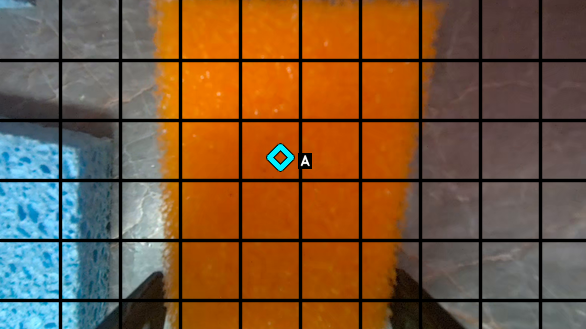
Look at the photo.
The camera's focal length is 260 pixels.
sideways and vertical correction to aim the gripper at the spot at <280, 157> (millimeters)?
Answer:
right: 3 mm; up: 54 mm
